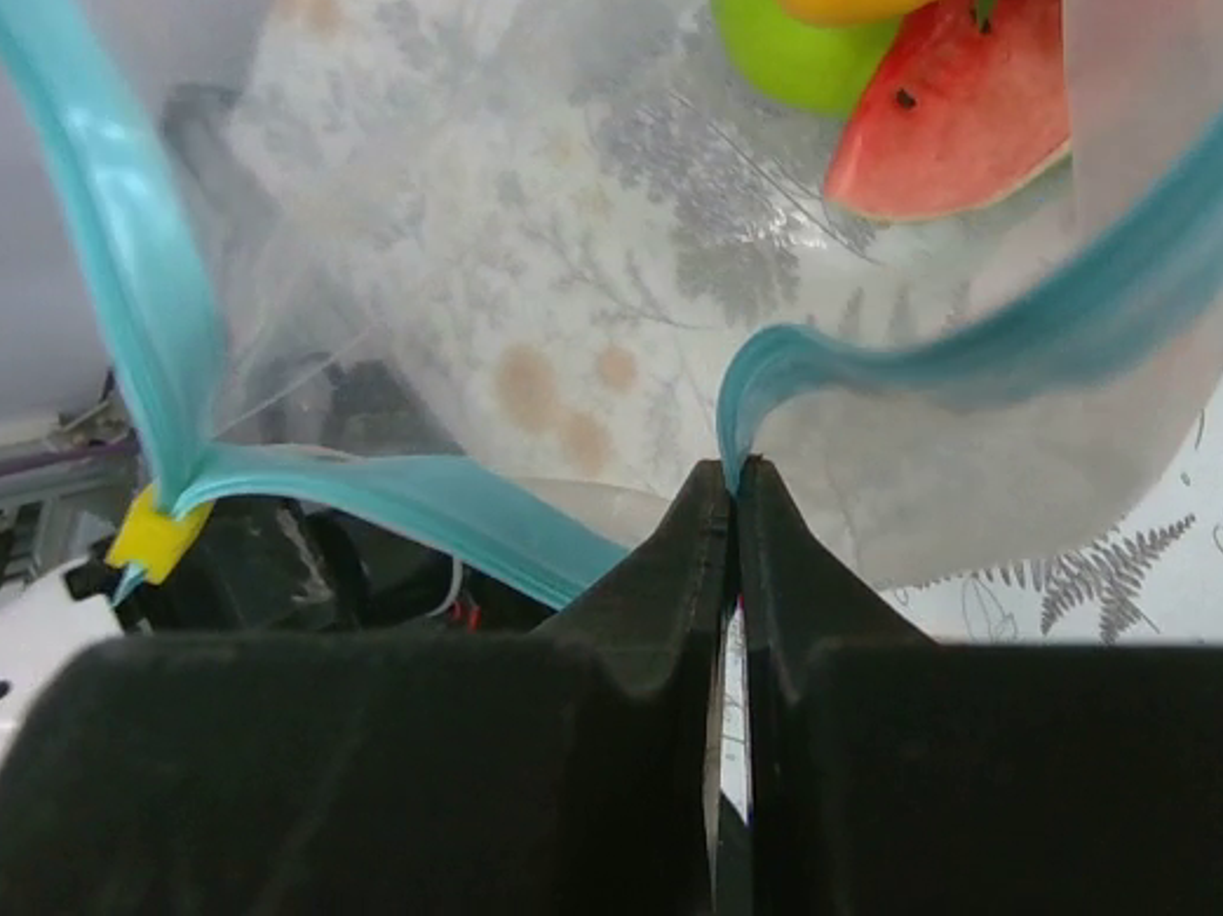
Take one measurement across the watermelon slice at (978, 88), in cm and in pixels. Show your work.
Real span ≈ 4.7 cm
Edges: (862, 97), (1064, 82)
Span in pixels = √((1064 - 862)² + (97 - 82)²) = 203 px
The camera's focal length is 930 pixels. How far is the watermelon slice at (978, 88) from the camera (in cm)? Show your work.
Distance = focal length × real span / span in pixels = 930 × 4.7 / 203 = 21.5 cm
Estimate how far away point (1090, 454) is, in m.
0.267
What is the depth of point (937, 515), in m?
0.292
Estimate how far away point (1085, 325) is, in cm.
24.8
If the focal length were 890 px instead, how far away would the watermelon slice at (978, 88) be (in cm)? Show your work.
Distance = focal length × real span / span in pixels = 890 × 4.7 / 203 = 20.6 cm
